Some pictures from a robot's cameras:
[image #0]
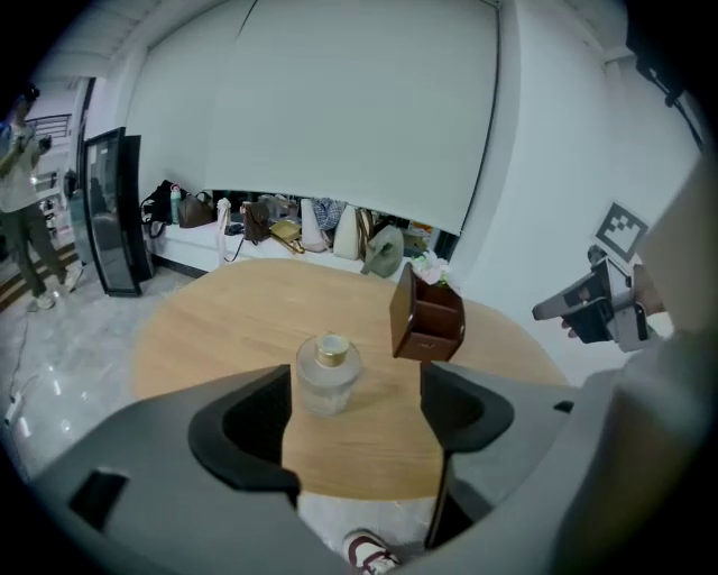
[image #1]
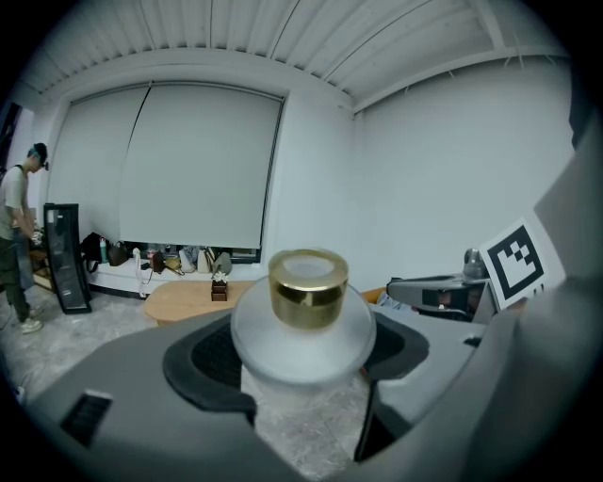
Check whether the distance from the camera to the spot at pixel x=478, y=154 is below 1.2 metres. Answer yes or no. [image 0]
yes
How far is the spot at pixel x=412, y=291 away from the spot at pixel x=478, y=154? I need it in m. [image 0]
Roughly 1.021 metres in a straight line.
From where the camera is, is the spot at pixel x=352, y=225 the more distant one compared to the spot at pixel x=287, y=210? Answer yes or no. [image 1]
yes
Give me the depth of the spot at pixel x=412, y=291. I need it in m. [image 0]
Somewhere near 0.264 metres.
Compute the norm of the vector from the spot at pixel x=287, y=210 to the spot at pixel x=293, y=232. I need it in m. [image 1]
Looks like 0.257 metres.
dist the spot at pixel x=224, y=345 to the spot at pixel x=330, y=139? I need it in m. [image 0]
roughly 0.970 metres
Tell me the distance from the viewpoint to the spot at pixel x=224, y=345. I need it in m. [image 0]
Somewhere near 0.212 metres.
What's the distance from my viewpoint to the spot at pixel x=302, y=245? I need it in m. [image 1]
The depth is 1.710 metres.
